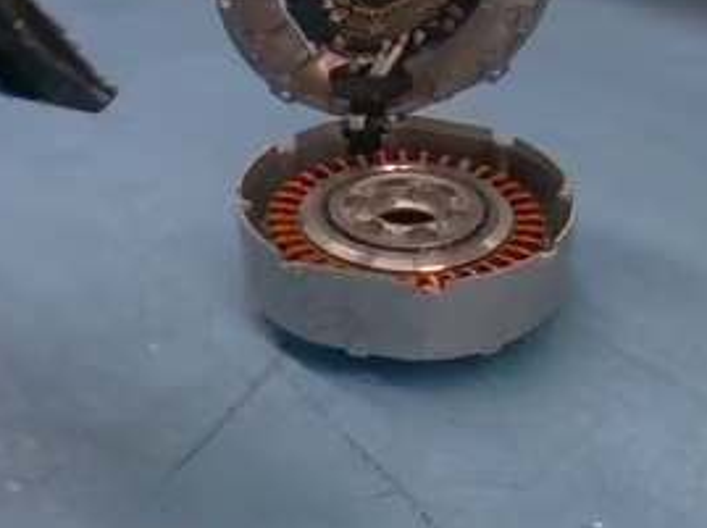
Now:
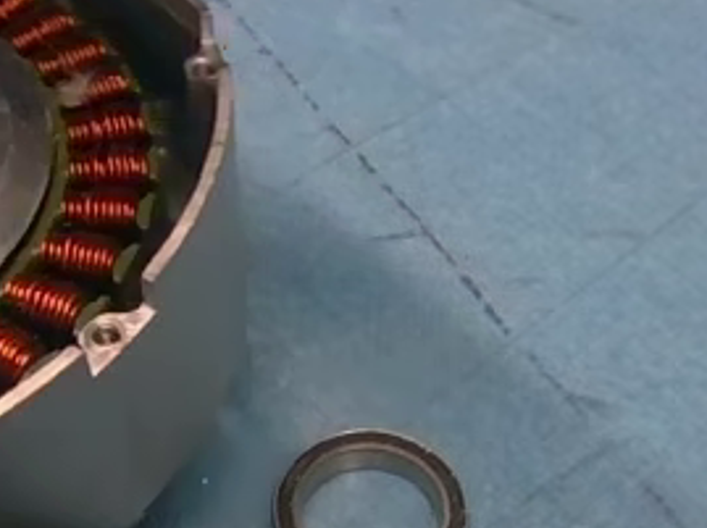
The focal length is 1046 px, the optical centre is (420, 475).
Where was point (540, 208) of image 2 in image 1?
[462, 474]
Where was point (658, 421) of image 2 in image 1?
out of view
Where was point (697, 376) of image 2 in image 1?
out of view
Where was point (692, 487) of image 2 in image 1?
out of view
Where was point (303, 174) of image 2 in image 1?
[333, 464]
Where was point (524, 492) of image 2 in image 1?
out of view
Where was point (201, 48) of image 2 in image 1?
moved
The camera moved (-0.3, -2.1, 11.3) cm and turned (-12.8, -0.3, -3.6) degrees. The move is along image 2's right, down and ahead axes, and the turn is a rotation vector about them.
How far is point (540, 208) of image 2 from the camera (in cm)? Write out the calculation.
Same point in image 1: (462, 474)
Lens distortion: small
Without the rotation = (462, 474) rotated by (12.8, 0.3, 3.6) degrees = (476, 239)
Shift in x = 476 - 540 = -64 px
Pixels from centre = 476 - 420 = 56 px
Depth = (focal length * move right - pixels from centre * move ahead) / shift = (1046 * (-0.3) - 56 * 11.3) / (-64) = (-313.8 - 632.8) / (-64) = -946.6 / (-64) = 14.8 cm
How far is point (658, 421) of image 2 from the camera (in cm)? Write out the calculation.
Same point in image 1: out of view, so can't triangulate
Estimated depth ≈ 12.4 cm
